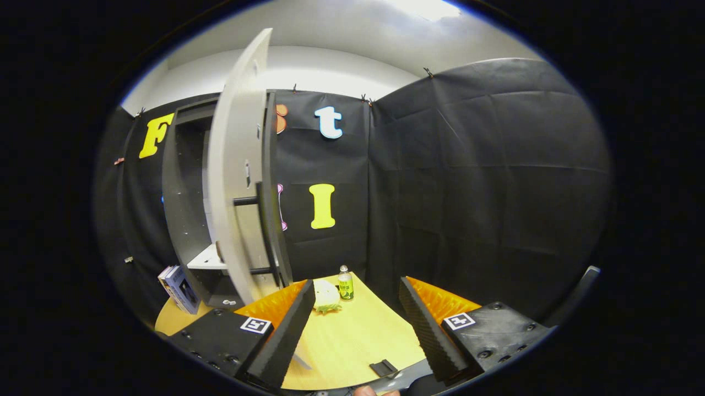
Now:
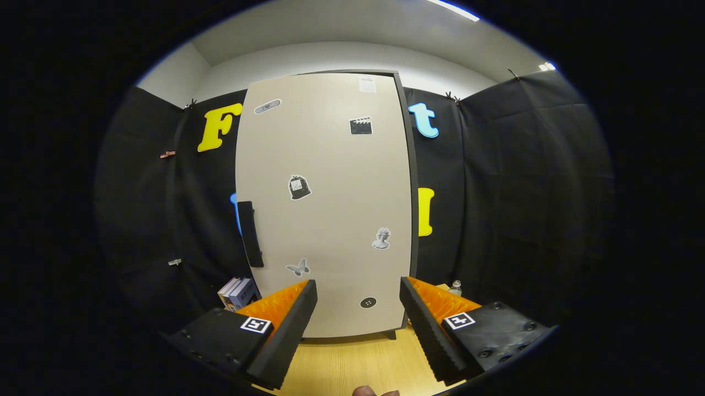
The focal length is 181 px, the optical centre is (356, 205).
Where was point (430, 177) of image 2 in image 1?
[331, 174]
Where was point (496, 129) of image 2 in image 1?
[399, 127]
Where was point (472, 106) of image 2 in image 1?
[382, 107]
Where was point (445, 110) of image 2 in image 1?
[356, 111]
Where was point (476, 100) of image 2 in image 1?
[388, 100]
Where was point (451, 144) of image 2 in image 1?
[355, 143]
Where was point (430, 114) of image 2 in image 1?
[337, 117]
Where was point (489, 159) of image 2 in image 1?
[390, 155]
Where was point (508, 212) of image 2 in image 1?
[407, 204]
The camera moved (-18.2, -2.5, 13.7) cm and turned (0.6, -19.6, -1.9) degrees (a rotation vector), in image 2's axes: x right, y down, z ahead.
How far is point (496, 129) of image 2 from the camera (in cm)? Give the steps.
Same point in image 1: (399, 127)
Lens distortion: too large to triangulate
Estimated depth: about 65.7 cm
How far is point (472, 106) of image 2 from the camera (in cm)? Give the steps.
Same point in image 1: (382, 107)
Lens distortion: too large to triangulate
Estimated depth: about 77.6 cm
